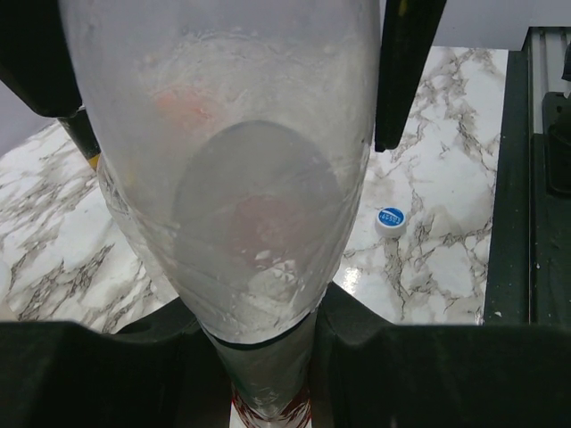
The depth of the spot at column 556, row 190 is 359 mm.
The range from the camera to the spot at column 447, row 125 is 461 mm.
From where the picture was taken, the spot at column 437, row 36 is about 646 mm away.
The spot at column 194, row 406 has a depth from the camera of 70 mm.
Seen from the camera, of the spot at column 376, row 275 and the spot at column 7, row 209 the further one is the spot at column 7, row 209.
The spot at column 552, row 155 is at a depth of 391 mm.
